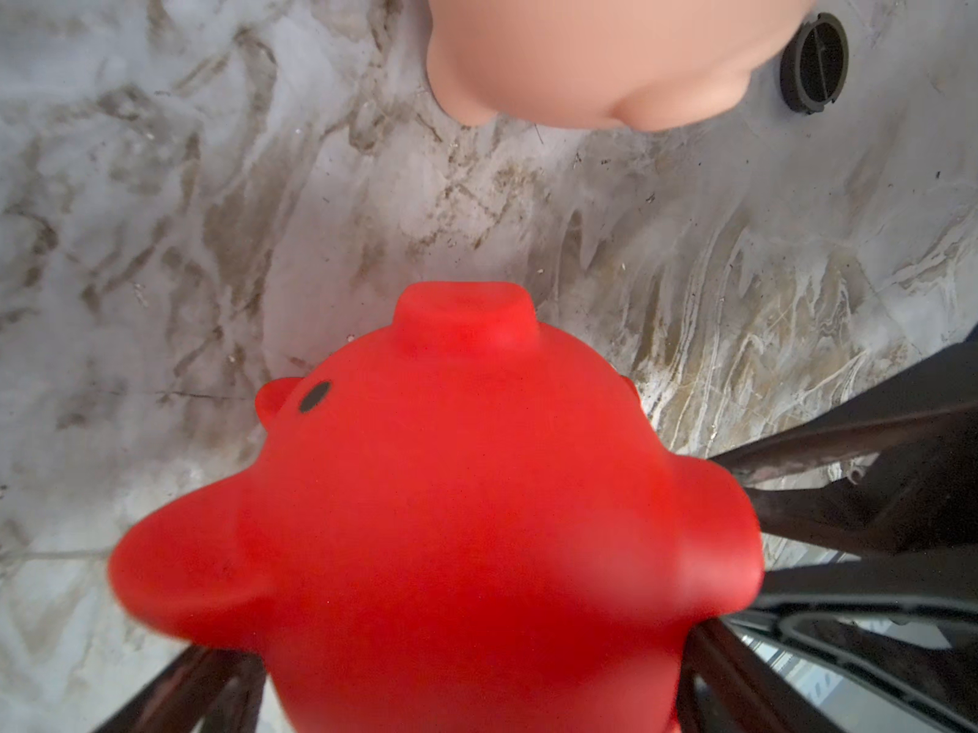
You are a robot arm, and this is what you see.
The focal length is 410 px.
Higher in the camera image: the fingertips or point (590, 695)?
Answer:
The fingertips
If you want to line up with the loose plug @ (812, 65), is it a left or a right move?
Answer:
Right
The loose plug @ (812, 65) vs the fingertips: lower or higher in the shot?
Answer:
Higher
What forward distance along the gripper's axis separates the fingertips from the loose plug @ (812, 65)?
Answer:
158 mm
